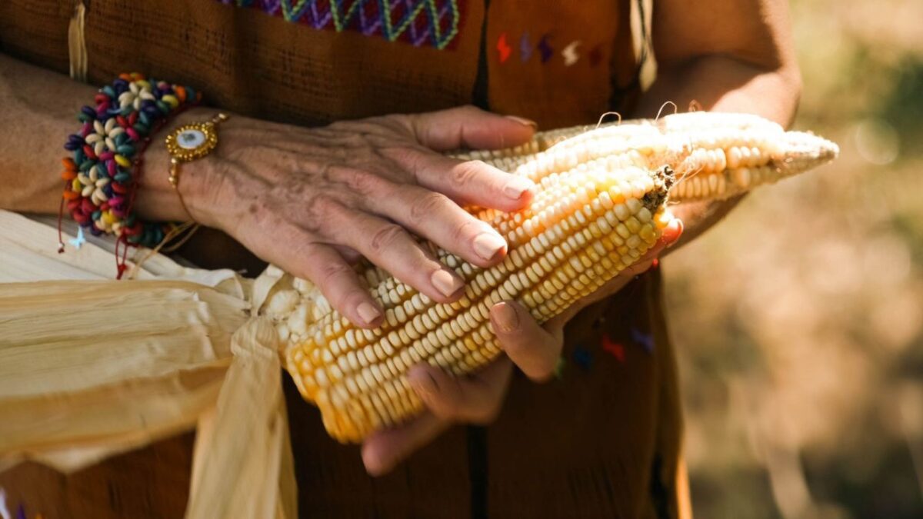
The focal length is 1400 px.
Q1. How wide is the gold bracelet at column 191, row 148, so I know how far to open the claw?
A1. ~0.7 inches

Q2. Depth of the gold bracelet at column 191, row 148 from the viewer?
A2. ~23.7 inches

